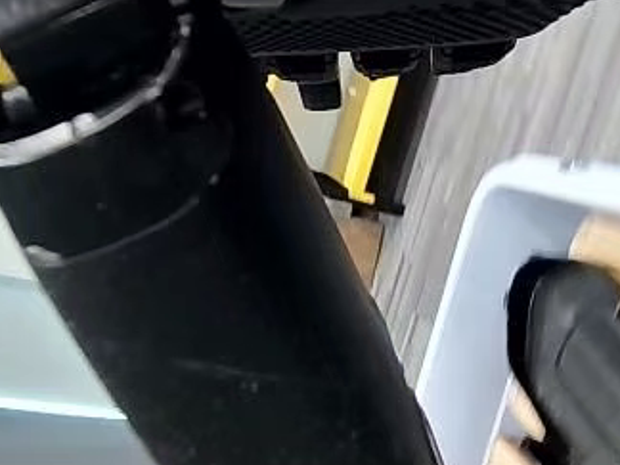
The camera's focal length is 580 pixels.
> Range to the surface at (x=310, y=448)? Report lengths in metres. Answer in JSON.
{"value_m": 0.067}
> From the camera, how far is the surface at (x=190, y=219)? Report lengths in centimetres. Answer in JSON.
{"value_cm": 5.6}
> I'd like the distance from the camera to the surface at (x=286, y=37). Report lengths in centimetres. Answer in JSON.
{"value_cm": 7.7}
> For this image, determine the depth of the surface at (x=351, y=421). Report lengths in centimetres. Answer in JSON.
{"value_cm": 6.7}
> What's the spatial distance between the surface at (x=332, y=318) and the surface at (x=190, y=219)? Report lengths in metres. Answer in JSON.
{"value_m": 0.020}
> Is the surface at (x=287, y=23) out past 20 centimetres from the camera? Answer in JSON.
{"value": false}
